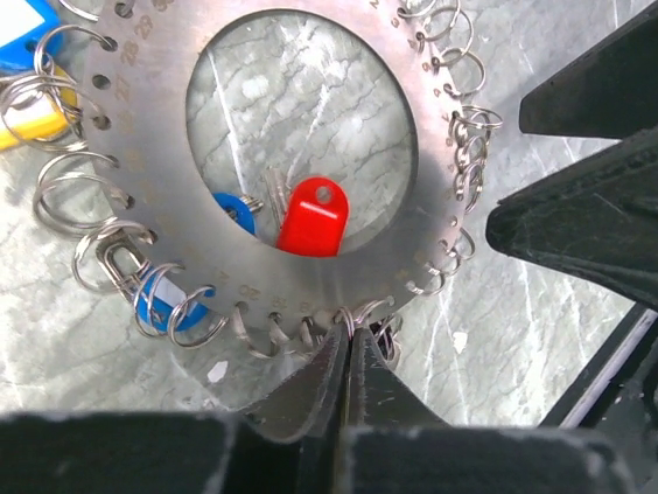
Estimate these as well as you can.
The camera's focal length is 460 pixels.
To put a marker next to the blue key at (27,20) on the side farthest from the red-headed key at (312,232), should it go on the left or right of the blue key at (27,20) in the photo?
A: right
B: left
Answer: B
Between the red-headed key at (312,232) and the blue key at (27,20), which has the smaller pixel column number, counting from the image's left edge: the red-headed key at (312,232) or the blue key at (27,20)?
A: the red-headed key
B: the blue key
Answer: B
